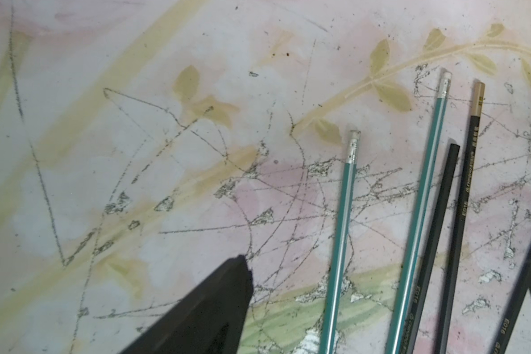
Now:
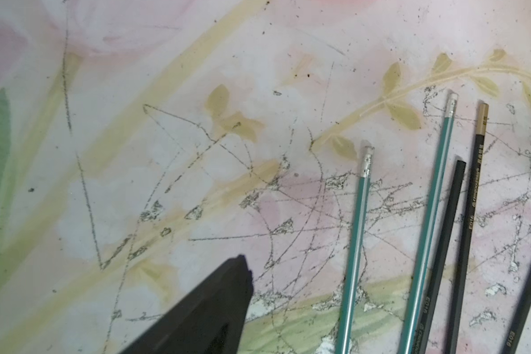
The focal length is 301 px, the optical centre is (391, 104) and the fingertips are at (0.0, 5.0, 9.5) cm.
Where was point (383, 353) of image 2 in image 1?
[371, 344]
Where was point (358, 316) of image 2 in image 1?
[344, 307]
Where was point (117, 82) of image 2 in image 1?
[73, 64]
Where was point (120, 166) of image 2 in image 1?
[80, 155]
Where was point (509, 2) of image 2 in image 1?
out of view
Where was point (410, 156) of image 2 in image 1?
[400, 140]
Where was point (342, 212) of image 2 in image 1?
[327, 200]
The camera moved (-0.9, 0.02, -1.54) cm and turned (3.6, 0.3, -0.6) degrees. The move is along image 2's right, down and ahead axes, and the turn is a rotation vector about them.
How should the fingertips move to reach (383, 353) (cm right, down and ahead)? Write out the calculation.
Match in image 1: (371, 344)
Lens distortion: small
With the camera's turn undone = (371, 344) rotated by (-3.6, -0.3, 0.6) degrees = (366, 376)
Parallax in y = 376 − 353 = 23 px
Pixels from centre = 376 − 104 = 272 px
Depth = (focal length × move down − pixels from centre × move ahead) / parallax = (301 × 0.02 − 272 × (-1.54)) / 23 = (6.02 − (-418.88)) / 23 = 424.9 / 23 = 18.5 cm
Right of the camera ≈ -0.5 cm
Down from the camera ≈ 14.4 cm
From the fingertips = (right, down, depth) − fingertips = (-0.5, 14.4, 18.5) − (0.0, 5.0, 9.5) = (-0.5, 9.4, 9.0) cm
Between the fingers? no
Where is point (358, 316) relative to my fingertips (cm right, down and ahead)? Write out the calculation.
Match in image 1: (344, 307)
Lens distortion: small
With the camera's turn undone = (344, 307) rotated by (-3.6, -0.3, 0.6) degrees = (338, 335)
Parallax in x = 338 − 358 = -20 px
Pixels from centre = 338 − 391 = -53 px
Depth = (focal length × move right − pixels from centre × move ahead) / parallax = (301 × (-0.9) − (-53) × (-1.54)) / (-20) = (-270.9 − 81.62) / (-20) = -352.52 / (-20) = 17.6 cm
Right of the camera ≈ -1.9 cm
Down from the camera ≈ 11.6 cm
From the fingertips = (right, down, depth) − fingertips = (-1.9, 11.6, 17.6) − (0.0, 5.0, 9.5) = (-1.9, 6.6, 8.1) cm
Between the fingers? no
